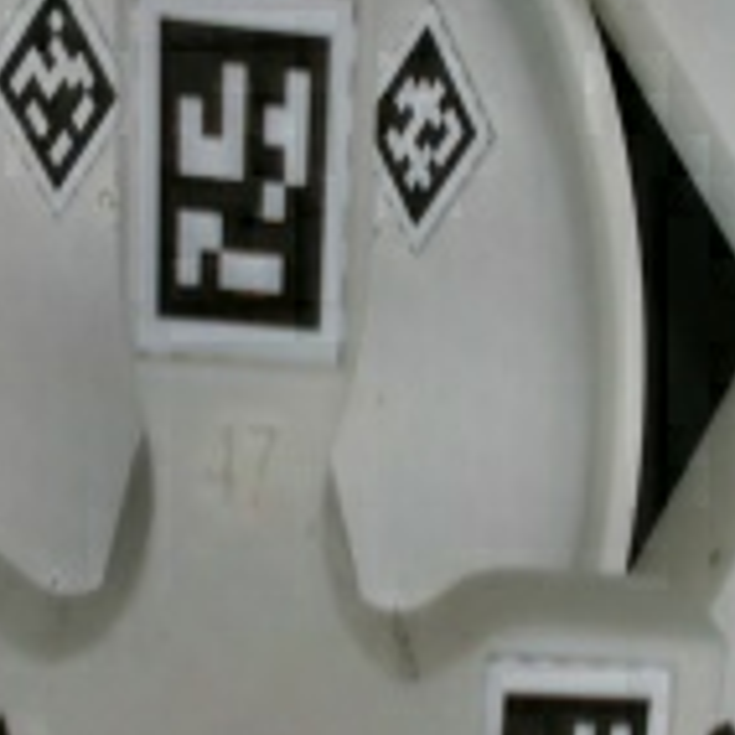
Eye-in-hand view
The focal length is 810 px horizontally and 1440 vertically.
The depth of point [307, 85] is 9.5 centimeters.
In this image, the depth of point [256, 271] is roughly 9.7 centimeters.
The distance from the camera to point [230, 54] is 9.3 centimeters.
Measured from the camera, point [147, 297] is 9.5 centimeters away.
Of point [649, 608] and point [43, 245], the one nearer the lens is point [649, 608].
